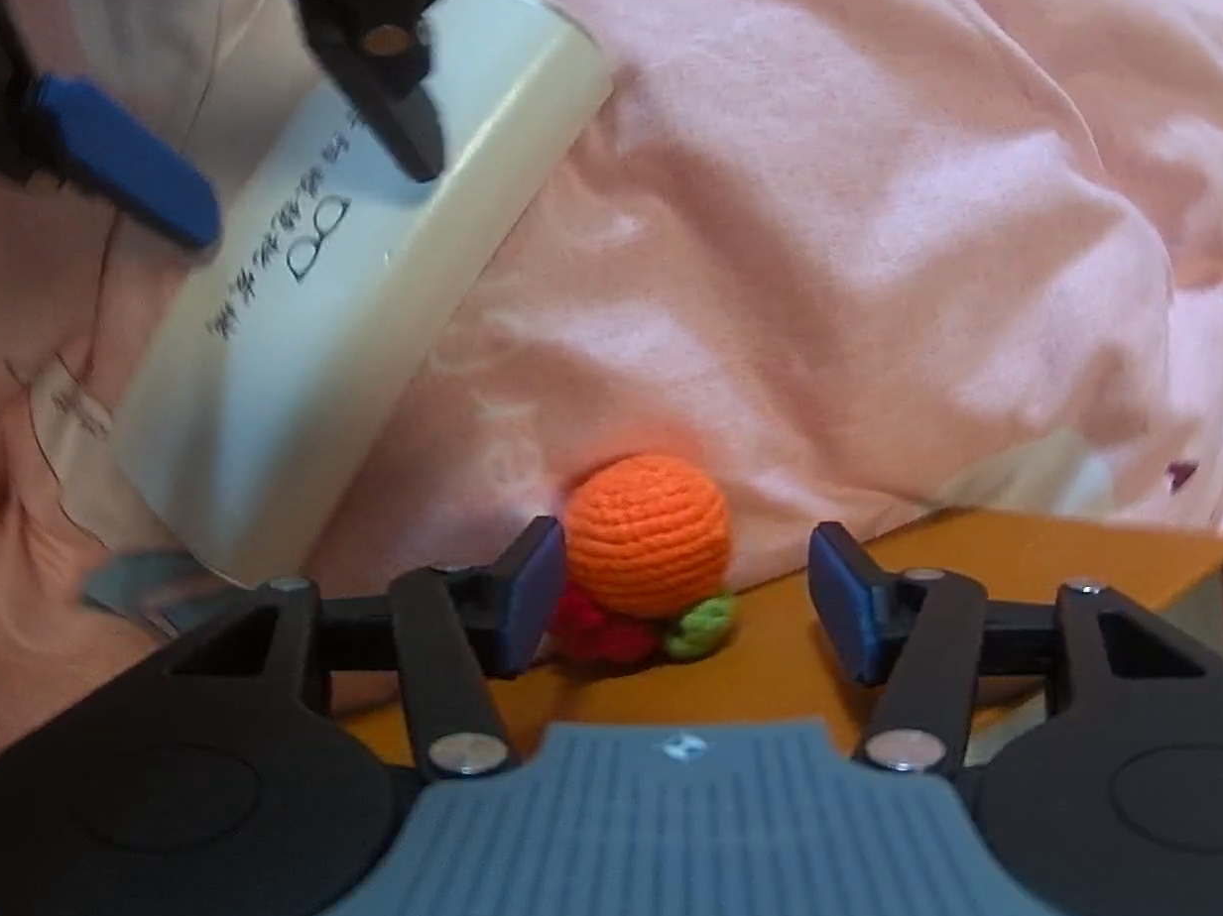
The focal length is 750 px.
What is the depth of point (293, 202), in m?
0.156
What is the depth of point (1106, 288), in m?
0.211
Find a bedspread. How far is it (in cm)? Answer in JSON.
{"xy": [1035, 143], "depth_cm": 21.3}
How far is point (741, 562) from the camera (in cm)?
19.9
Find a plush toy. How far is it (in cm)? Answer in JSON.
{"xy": [649, 523], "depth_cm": 16.5}
